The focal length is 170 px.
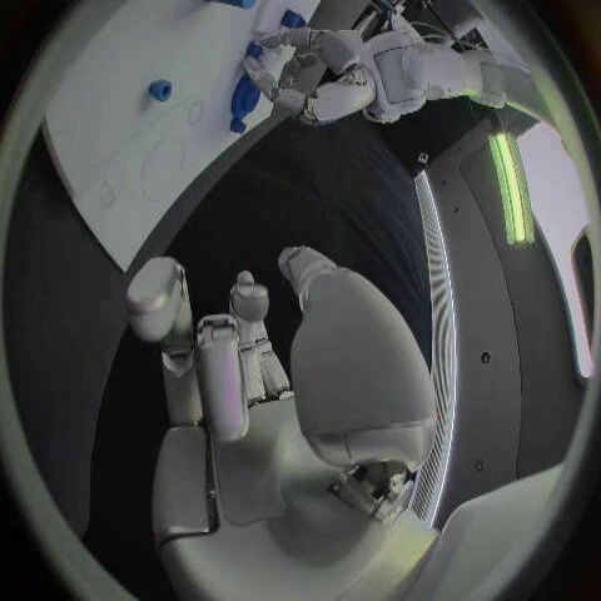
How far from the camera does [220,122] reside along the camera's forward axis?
0.172 meters

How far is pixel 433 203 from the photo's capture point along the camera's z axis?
2.027m

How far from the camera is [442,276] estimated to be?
168.2 cm

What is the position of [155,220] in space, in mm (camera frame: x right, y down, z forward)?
(-177, -80, 159)

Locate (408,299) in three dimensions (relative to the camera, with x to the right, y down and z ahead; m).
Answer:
(1.016, -0.002, 1.322)

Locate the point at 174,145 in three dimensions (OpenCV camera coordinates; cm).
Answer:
(-13.1, -13.3, 12.4)

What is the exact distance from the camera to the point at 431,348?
1.509 meters

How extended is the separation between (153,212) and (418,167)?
3826mm

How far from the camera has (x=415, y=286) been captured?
57.84 inches

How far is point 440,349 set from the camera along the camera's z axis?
4.657 ft

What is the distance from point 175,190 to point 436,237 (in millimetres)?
2873

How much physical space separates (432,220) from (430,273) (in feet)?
2.544

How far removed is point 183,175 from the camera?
17.0 centimetres

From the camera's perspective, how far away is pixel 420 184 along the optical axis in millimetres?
2344

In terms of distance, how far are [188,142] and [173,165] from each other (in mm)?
29

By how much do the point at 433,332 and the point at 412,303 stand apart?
0.601m

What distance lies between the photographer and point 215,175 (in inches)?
11.22

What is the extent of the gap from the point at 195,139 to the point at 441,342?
7.298ft
